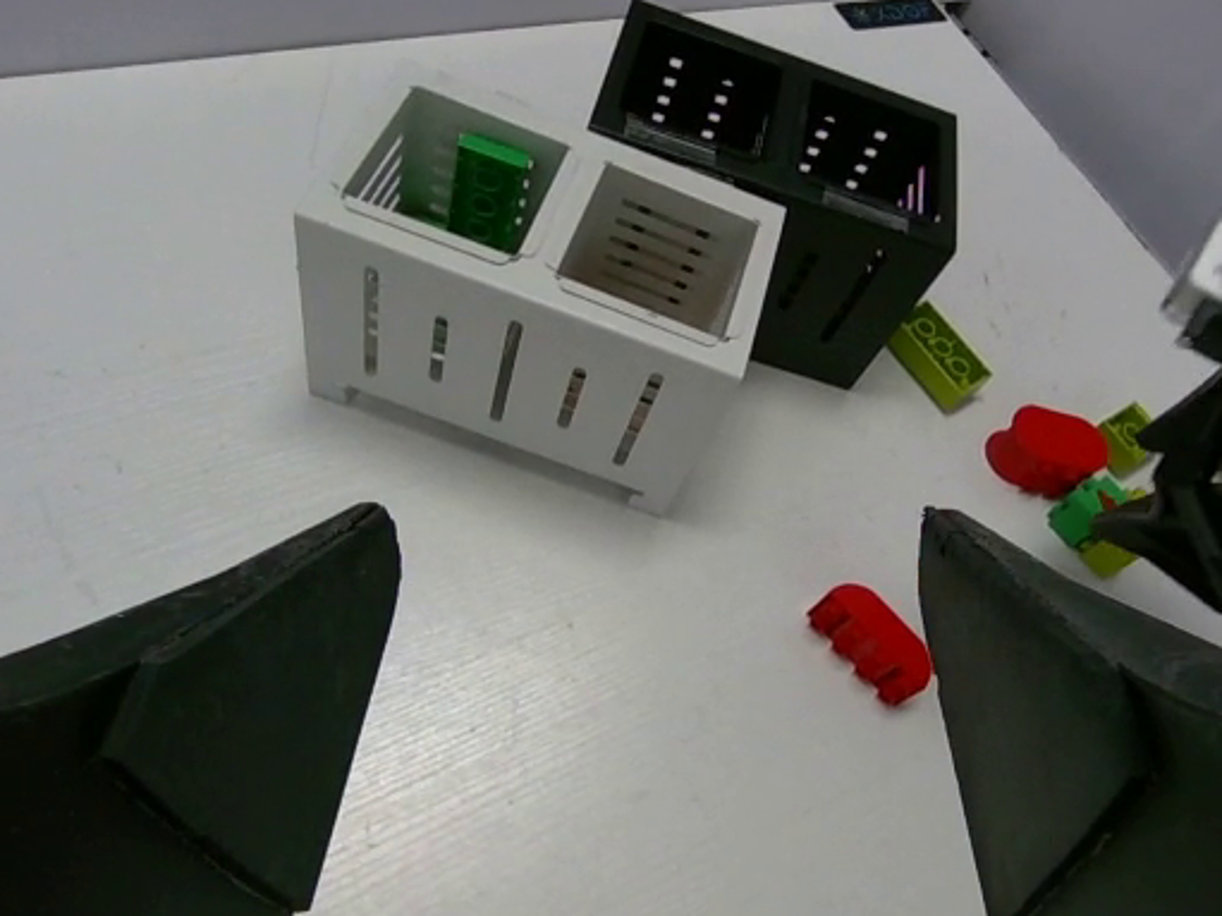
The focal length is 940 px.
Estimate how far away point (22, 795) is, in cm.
6.8
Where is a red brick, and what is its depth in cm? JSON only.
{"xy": [869, 642], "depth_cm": 45.2}
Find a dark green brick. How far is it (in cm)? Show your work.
Pixel: (486, 182)
Endpoints: (453, 184), (525, 201)
Size in pixels = √((525 − 453)² + (201 − 184)²) = 74 px
True size ≈ 3.4 cm
Distance from the camera = focal length × true size / size in pixels = 940 × 3.4 / 74 = 43.2 cm
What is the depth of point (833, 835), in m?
0.427
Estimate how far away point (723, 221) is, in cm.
43.5
